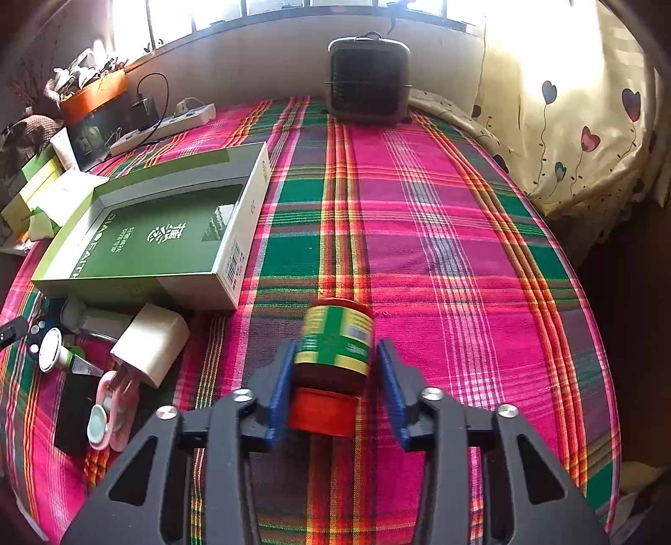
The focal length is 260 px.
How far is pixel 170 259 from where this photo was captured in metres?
0.165

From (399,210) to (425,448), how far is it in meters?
0.169

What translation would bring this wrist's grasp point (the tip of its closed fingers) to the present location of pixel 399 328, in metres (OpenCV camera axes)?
(0.034, -0.011, 0.005)

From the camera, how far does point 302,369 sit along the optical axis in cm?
9.7

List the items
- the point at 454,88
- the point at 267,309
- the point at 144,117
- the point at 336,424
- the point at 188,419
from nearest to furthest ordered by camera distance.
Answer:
the point at 188,419, the point at 336,424, the point at 267,309, the point at 144,117, the point at 454,88

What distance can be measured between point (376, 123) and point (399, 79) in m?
0.077

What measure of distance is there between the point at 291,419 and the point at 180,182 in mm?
243

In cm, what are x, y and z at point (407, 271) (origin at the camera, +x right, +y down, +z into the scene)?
(4.6, -0.6, 15.8)

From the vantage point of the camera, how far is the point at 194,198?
209mm

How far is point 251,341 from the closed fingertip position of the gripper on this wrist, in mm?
45

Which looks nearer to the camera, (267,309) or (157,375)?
(157,375)

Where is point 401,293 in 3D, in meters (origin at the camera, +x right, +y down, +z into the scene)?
(0.040, 0.007, 0.148)

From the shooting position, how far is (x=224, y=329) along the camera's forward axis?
0.442 ft

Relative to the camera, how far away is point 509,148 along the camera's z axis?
0.358m

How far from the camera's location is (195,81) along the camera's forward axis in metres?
0.413

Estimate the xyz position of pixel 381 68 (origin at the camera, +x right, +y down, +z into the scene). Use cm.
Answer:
(6.1, -27.7, 24.5)

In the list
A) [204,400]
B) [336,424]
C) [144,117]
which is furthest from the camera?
[144,117]

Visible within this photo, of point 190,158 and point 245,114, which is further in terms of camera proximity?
point 245,114

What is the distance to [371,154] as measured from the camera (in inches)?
9.99

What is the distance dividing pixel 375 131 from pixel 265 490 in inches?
14.74

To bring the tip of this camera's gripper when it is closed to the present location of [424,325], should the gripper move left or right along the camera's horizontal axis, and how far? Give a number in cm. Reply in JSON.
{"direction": "right", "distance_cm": 4.9}

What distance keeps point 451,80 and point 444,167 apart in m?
0.348

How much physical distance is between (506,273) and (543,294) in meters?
0.036

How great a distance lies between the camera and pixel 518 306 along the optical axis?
139 mm

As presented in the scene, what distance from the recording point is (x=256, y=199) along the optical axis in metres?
0.178

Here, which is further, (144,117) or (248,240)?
(144,117)

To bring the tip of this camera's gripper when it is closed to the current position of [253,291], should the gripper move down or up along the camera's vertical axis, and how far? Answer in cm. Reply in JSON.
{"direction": "up", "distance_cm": 3.1}
